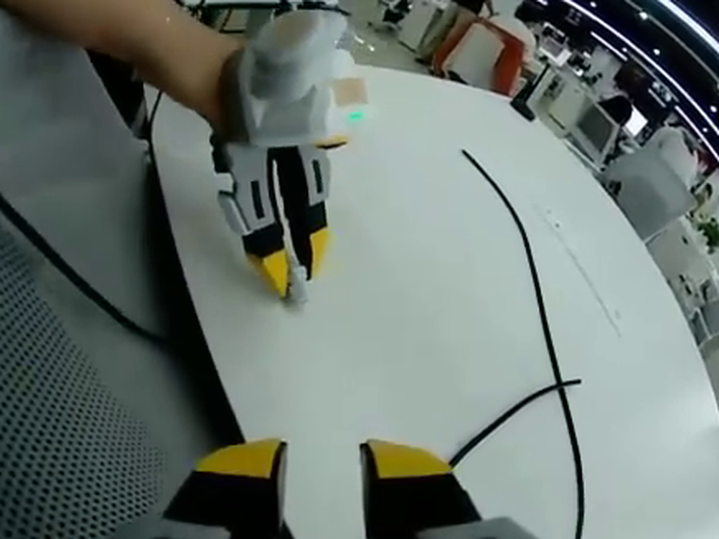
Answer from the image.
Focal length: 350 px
**How much further away from here is pixel (568,360) than pixel (183,65)? Tell me briefly.**
Taking pixel (183,65) as the reference, pixel (568,360) is farther away by 0.190 metres.

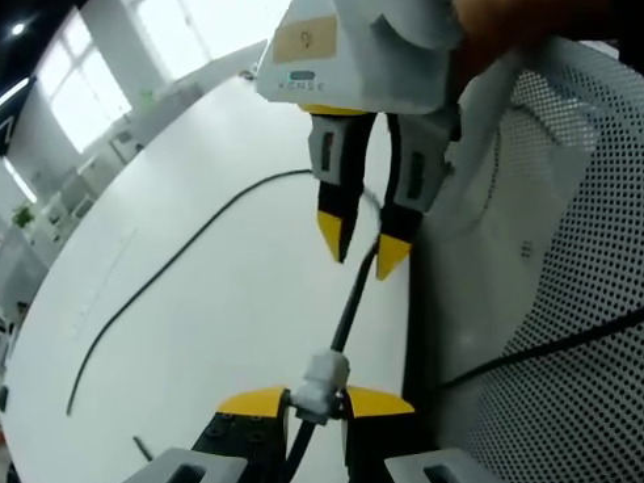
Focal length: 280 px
**How much further away from here is pixel (180,125) than pixel (443,217)? Tell me briefly.**
Taking pixel (443,217) as the reference, pixel (180,125) is farther away by 0.814 metres.

